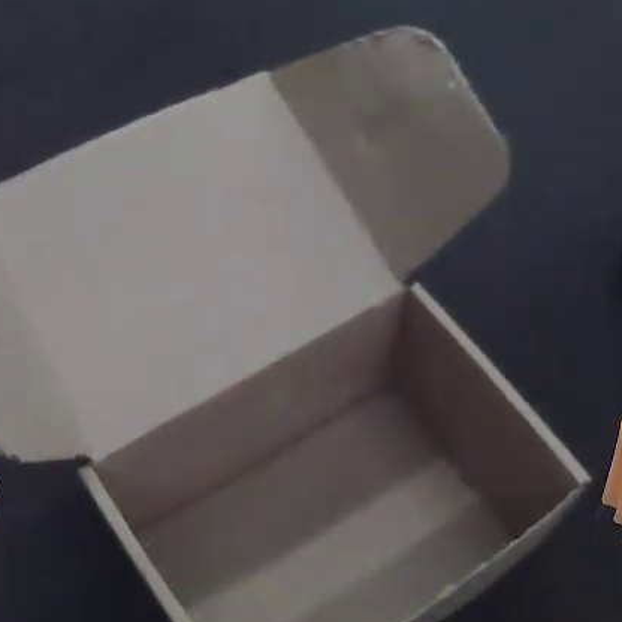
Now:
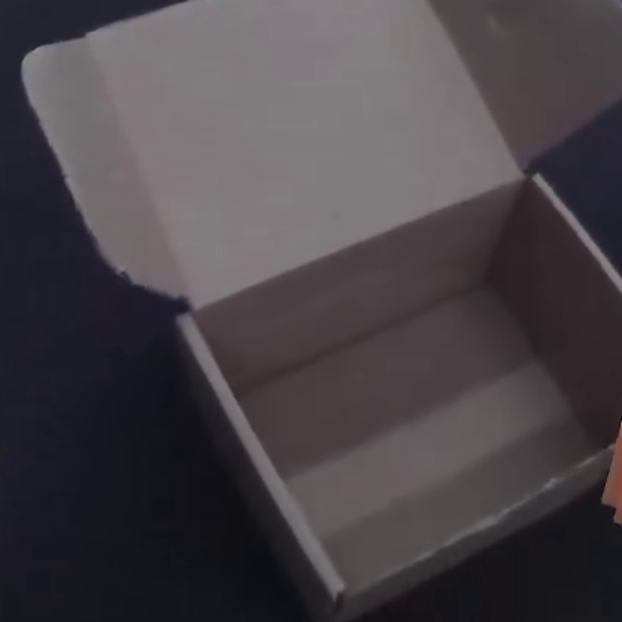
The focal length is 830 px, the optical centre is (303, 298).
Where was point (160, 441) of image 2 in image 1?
[90, 570]
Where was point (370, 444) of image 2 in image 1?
[285, 556]
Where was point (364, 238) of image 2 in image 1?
[248, 374]
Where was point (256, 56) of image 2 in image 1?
[129, 205]
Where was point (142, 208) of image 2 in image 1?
[34, 373]
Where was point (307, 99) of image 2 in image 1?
[181, 243]
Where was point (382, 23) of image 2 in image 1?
[250, 152]
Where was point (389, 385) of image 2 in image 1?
[298, 497]
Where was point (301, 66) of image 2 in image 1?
[173, 210]
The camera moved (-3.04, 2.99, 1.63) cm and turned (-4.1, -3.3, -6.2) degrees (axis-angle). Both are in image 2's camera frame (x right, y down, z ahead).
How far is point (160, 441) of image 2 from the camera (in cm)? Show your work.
In image 1: (90, 570)
Lens distortion: too large to triangulate
Depth by eye ≈ 38.1 cm
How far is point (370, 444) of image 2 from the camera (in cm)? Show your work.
In image 1: (285, 556)
Lens distortion: too large to triangulate
Depth by eye ≈ 38.6 cm
